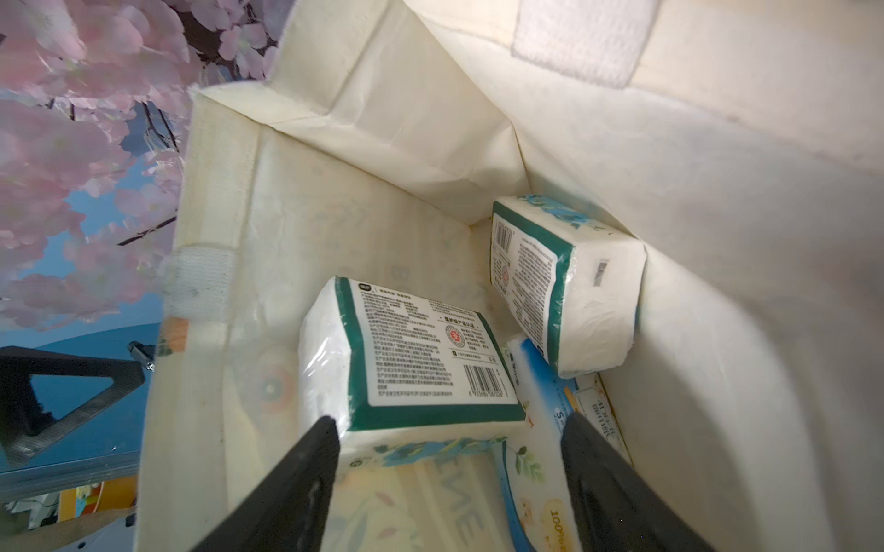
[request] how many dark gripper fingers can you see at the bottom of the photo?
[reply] there are two dark gripper fingers.
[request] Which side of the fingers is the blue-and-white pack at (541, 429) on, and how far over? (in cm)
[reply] Right by 6.8 centimeters
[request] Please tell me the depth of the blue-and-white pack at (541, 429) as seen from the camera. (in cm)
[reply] About 21.2 centimeters
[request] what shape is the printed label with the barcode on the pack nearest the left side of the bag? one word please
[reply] rectangular
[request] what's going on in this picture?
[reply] a gripper with two dark fingers is reaching into an open cream-colored bag that holds a few printed packs, with pink blossoms off to the side.
